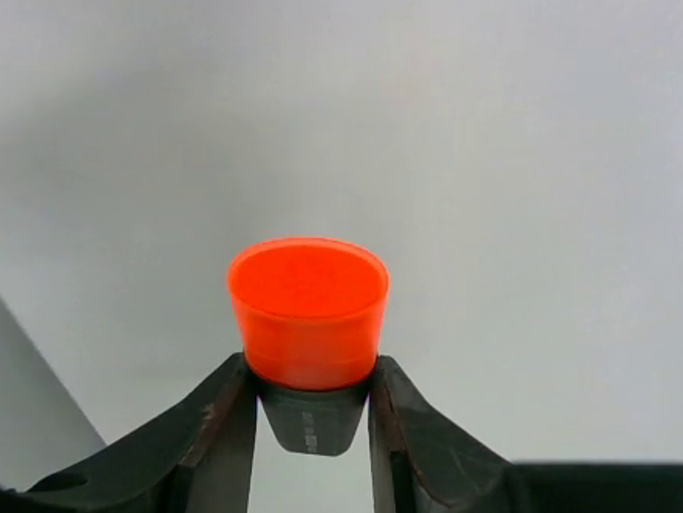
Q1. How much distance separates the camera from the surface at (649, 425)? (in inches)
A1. Roughly 8.2 inches.

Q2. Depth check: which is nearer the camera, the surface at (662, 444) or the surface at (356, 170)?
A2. The surface at (356, 170).

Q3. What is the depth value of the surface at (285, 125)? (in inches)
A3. Roughly 7.1 inches.

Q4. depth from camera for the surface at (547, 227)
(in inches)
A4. Roughly 7.1 inches.

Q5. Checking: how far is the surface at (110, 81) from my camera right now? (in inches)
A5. Roughly 7.3 inches.

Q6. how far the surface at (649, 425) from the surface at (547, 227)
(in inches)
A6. Roughly 3.5 inches.

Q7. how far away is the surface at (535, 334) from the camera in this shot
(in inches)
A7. Roughly 7.9 inches.

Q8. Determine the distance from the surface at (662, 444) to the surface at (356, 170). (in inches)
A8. Roughly 5.8 inches.

